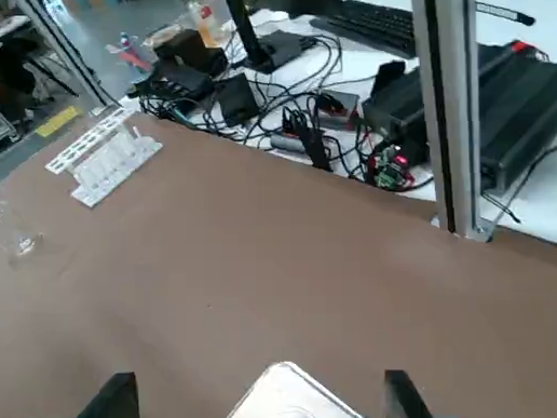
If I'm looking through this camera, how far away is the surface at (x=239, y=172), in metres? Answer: 0.808
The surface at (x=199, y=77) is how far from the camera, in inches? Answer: 42.0
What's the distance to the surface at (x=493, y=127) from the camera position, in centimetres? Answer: 58.7
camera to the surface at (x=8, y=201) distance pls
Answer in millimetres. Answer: 1073
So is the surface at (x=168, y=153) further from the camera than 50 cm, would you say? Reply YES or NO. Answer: YES
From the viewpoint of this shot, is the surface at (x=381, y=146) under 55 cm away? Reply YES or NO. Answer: NO
